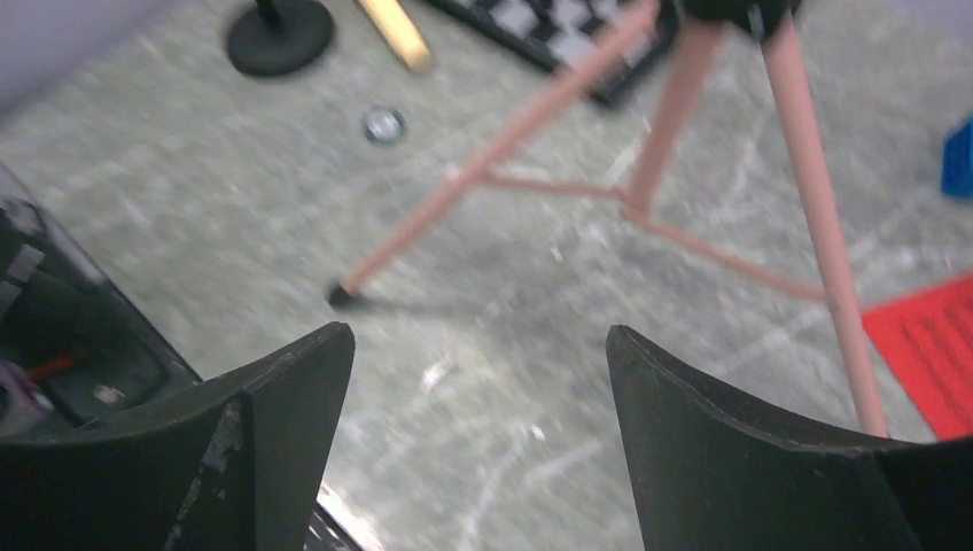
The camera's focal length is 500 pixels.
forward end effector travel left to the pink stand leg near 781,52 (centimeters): 11.8
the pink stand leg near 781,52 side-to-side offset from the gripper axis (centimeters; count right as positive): 12.3
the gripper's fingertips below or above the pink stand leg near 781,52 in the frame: below
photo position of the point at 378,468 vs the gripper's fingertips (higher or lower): lower
